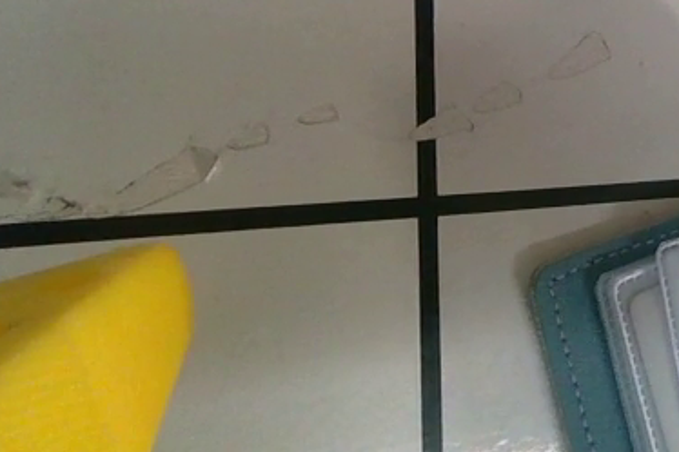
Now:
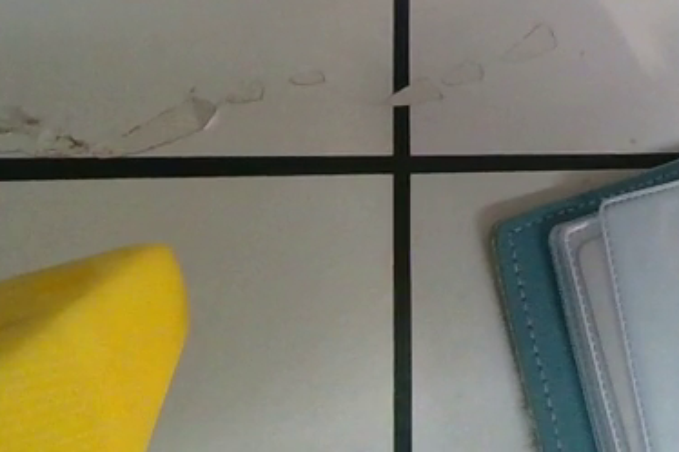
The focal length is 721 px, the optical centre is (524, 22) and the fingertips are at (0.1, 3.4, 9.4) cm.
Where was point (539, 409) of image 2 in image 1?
out of view
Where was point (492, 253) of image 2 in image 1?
[532, 303]
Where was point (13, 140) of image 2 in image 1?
[2, 205]
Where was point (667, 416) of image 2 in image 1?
out of view
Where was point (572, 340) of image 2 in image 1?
[623, 400]
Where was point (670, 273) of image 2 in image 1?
out of view
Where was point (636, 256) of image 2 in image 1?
out of view
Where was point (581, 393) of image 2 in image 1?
out of view
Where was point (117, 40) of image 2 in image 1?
[106, 89]
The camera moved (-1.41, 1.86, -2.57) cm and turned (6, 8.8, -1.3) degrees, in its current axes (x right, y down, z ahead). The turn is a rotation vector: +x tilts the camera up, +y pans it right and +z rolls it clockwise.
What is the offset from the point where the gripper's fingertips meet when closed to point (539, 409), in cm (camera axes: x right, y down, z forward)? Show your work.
In image 1: out of view, so can't triangulate
Estimated depth ≈ 15.6 cm
Right of the camera = (x - centre x) × depth / focal length = (539 - 524) × 15.6 / 721 = 0.3 cm
Down from the camera = (y - centre y) × depth / focal length = (409 - 22) × 15.6 / 721 = 8.4 cm
Offset = (right, down, depth) - fingertips = (0.3, 8.4, 15.6) - (0.1, 3.4, 9.4) = (0.2, 5.0, 6.2) cm
Would the fingertips close on that exact spot? no
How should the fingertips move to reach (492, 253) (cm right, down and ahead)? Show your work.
In image 1: (532, 303)
Lens distortion: small
Without the rotation = (532, 303) rotated by (-6, -8.8, 1.3) degrees = (410, 397)
Disparity in y = 397 - 253 = 144 px
Pixels from centre = 397 - 22 = 375 px
Depth = (focal length × move down - pixels from centre × move ahead) / disparity = (721 × 1.86 - 375 × (-2.57)) / 144 = (1341.06 - (-963.75)) / 144 = 2304.81 / 144 = 16.0 cm
Right of the camera = (x - centre x) × depth / focal length = (492 - 524) × 16.0 / 721 = -0.7 cm
Down from the camera = (y - centre y) × depth / focal length = (253 - 22) × 16.0 / 721 = 5.1 cm
Offset = (right, down, depth) - fingertips = (-0.7, 5.1, 16.0) - (0.1, 3.4, 9.4) = (-0.8, 1.7, 6.6) cm
Would the fingertips close on that exact spot? no
